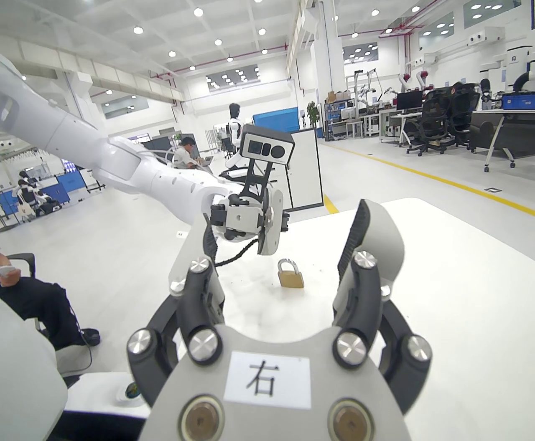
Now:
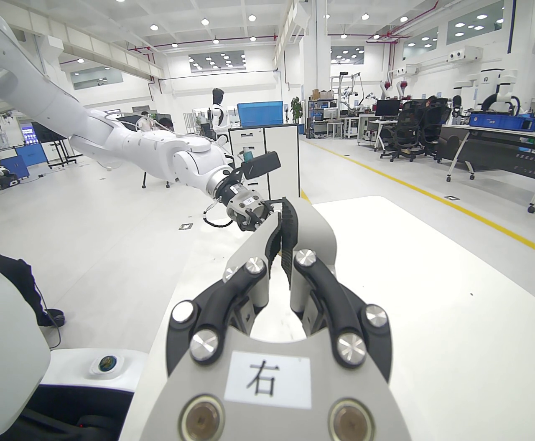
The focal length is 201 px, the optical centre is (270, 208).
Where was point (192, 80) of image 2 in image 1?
[211, 98]
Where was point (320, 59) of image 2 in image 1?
[333, 61]
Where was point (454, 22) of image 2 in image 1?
[470, 5]
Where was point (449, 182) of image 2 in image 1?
[487, 173]
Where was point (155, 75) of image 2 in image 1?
[177, 98]
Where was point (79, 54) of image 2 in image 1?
[107, 86]
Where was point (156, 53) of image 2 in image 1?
[176, 77]
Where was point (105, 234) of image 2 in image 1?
[137, 252]
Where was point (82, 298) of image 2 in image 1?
[116, 316]
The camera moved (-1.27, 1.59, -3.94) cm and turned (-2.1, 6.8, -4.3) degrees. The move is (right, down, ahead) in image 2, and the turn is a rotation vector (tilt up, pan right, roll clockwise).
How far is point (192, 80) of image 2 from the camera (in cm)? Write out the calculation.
Match in image 1: (211, 98)
Lens distortion: small
With the camera's turn undone = (211, 98) rotated by (2.1, -6.8, 4.3) degrees = (192, 78)
Parallax in y = 78 - 80 = -2 px, too small to triangulate
Depth ≈ 581.1 cm
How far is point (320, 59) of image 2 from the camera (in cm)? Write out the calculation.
Match in image 1: (333, 61)
Lens distortion: small
With the camera's turn undone = (333, 61) rotated by (2.1, -6.8, 4.3) degrees = (320, 59)
Parallax in x = 320 - 320 = 0 px, too small to triangulate
Depth ≈ 484.1 cm
